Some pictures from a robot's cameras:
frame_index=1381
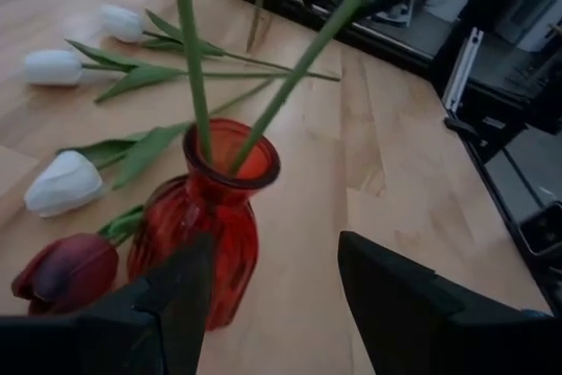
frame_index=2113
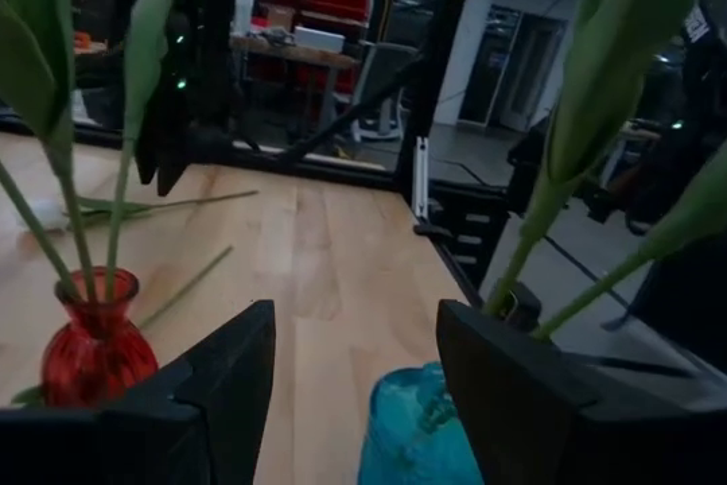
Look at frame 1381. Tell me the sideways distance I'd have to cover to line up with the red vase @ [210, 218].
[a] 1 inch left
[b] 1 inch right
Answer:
[a] 1 inch left
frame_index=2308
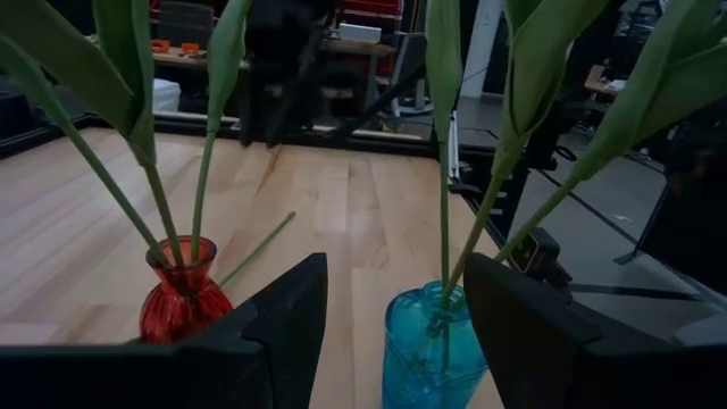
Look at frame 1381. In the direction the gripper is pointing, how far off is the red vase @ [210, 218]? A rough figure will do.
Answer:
1 inch.
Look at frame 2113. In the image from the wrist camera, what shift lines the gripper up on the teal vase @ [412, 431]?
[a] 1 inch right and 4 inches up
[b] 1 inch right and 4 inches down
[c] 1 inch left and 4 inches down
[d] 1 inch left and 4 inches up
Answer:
[b] 1 inch right and 4 inches down
